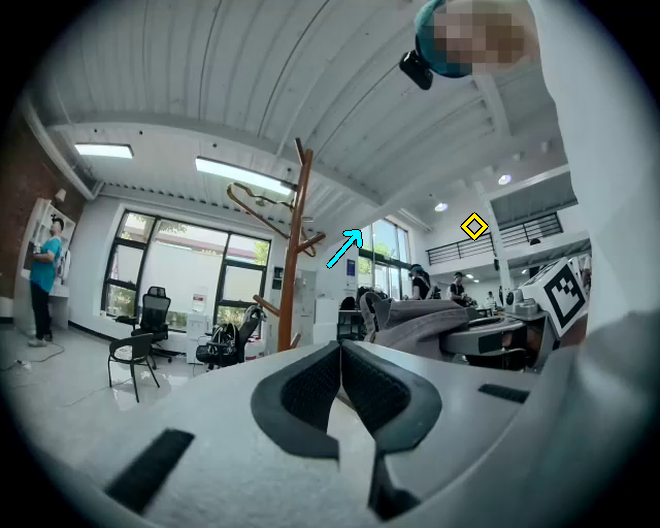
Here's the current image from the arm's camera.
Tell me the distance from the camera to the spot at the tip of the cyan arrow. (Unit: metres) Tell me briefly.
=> Depth: 3.72 metres.
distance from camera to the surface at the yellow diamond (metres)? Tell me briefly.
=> Depth: 2.84 metres.
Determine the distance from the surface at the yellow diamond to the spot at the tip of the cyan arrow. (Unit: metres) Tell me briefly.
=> Approximately 2.84 metres.
